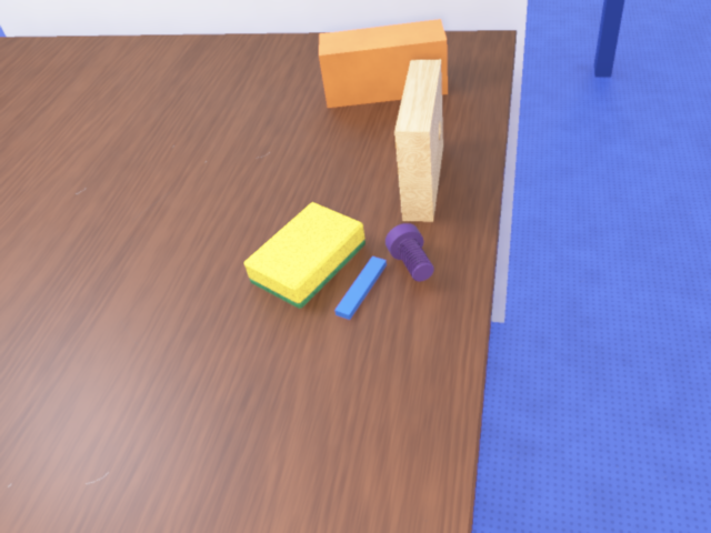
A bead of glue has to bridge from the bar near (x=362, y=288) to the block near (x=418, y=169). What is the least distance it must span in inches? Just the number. 2.3
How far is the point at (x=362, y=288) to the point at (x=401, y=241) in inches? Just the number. 2.0
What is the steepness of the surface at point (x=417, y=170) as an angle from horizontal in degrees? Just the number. 90
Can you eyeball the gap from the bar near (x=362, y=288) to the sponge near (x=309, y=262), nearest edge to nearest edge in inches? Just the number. 0.7
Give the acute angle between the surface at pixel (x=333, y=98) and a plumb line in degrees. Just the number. 0
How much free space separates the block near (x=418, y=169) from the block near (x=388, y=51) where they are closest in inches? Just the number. 3.8
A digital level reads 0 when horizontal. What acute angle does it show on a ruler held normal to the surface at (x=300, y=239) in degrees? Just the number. 90
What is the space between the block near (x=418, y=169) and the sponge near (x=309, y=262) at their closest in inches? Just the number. 1.7
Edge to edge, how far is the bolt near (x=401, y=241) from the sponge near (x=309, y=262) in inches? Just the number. 0.9
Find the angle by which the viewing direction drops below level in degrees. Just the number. 45
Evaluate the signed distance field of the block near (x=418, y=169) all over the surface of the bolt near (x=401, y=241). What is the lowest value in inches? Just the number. 1.2
